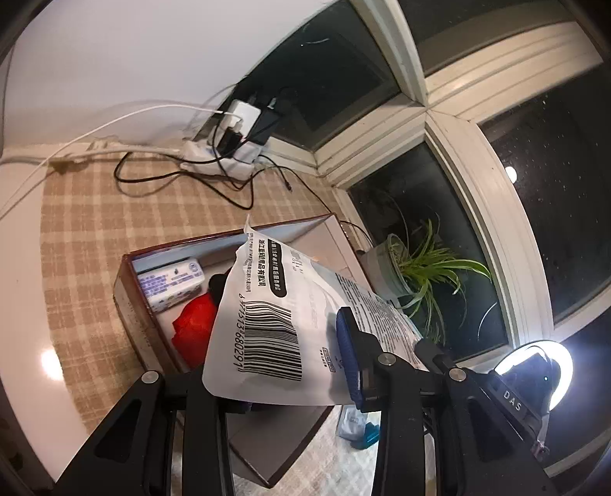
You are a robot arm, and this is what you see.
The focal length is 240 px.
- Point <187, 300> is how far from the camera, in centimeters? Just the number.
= 21.7
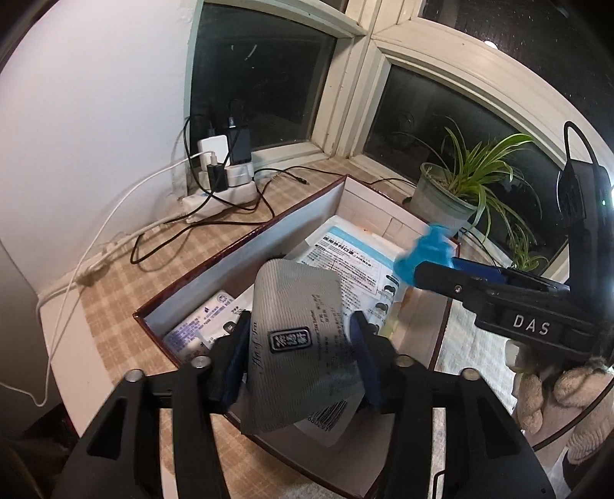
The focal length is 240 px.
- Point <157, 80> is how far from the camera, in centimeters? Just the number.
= 17.7
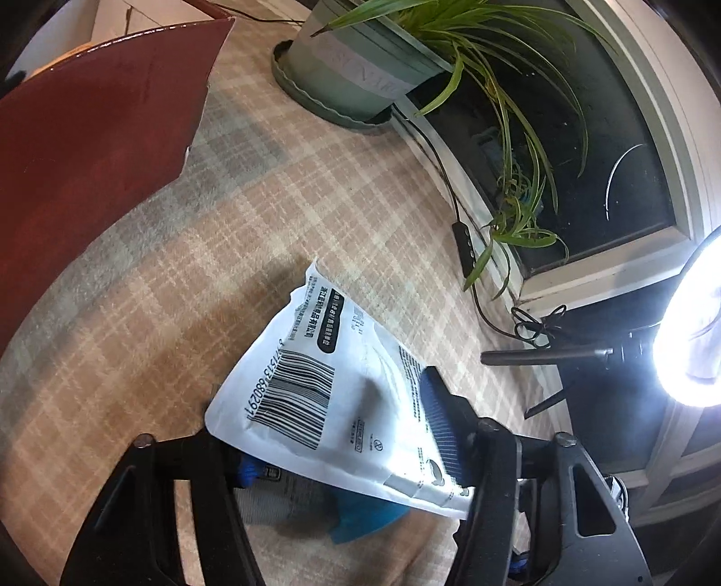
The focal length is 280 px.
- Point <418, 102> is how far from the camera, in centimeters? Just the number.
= 29.7
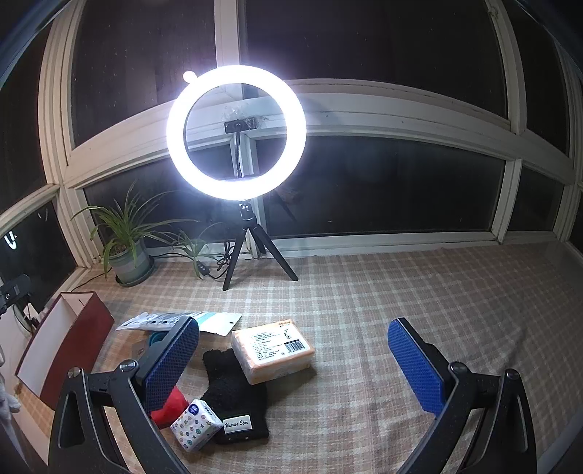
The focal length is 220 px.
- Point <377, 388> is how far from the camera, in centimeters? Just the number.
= 28.6
